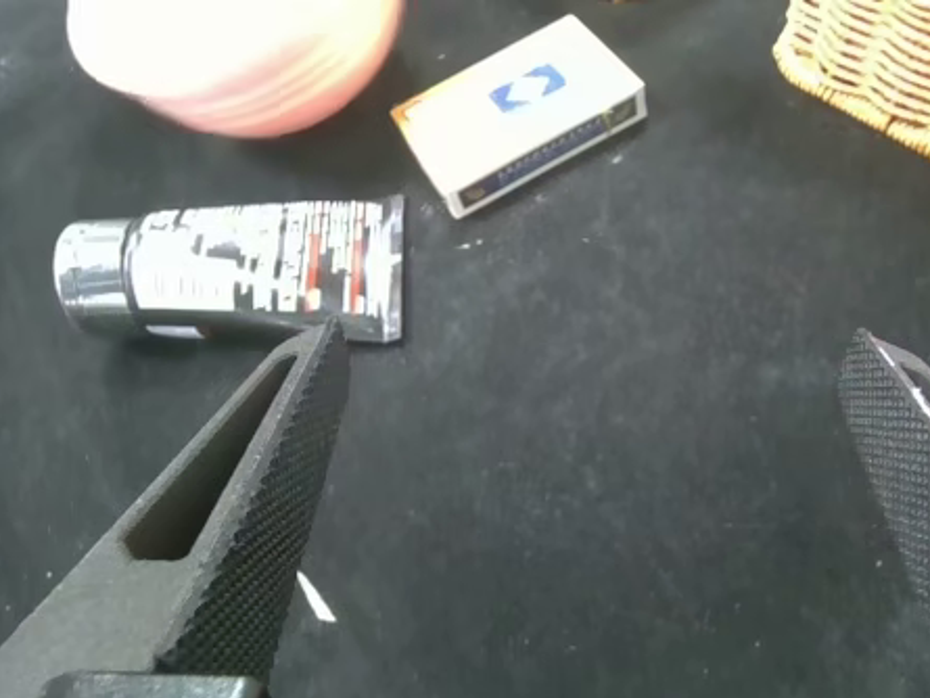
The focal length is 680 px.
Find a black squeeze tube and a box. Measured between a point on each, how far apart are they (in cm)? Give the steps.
Black squeeze tube: pixel (220, 272), depth ≈ 25.8 cm
Box: pixel (527, 107), depth ≈ 28.7 cm
Offset across the image ≈ 13.9 cm
Depth offset = 28.7 − 25.8 = 2.9 cm
Total distance = √(offset across the image² + depth offset²) = √(13.9² + 2.9²) = 14.2 cm
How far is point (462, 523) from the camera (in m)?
0.228
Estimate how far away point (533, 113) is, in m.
0.285
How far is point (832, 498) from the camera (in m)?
0.210
